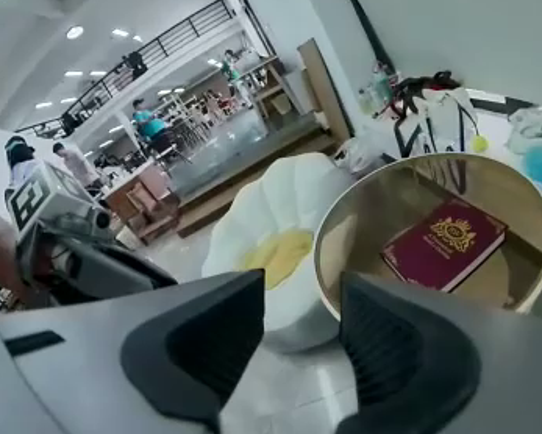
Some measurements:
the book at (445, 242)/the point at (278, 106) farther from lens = point at (278, 106)
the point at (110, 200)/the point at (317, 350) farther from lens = point at (110, 200)
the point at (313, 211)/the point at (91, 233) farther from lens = point at (313, 211)
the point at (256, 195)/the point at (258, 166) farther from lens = point at (258, 166)
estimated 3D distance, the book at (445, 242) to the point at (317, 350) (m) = 0.72
